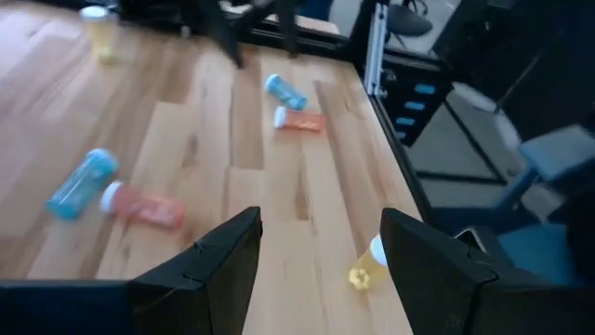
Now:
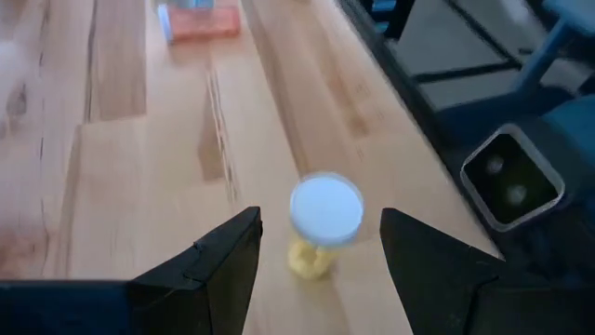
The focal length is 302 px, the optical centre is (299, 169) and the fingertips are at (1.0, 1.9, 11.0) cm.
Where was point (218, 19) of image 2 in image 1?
[307, 119]
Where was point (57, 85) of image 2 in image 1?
[213, 141]
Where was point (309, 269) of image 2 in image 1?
[361, 285]
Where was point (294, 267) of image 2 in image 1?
[353, 282]
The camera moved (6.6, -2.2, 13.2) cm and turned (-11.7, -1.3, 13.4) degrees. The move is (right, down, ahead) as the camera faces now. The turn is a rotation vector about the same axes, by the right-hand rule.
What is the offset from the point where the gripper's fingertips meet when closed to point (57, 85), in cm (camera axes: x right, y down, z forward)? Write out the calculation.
Match in image 1: (213, 141)
Lens distortion: small
Without the rotation = (213, 141) rotated by (11.7, 1.3, -13.4) degrees = (206, 99)
Disparity in x = 206 - 57 = 149 px
Pixels from centre = 206 - 299 = -93 px
Depth = (focal length * move right - pixels from centre * move ahead) / disparity = (302 * 6.6 - (-93) * 13.2) / 149 = (1993.2 - (-1227.6)) / 149 = 3220.8 / 149 = 21.6 cm
Right of the camera ~ -17.6 cm
Down from the camera ~ -6.1 cm
From the fingertips = (right, down, depth) - fingertips = (-17.6, -6.1, 21.6) - (1.0, 1.9, 11.0) = (-18.6, -8.0, 10.6) cm
Between the fingers? no
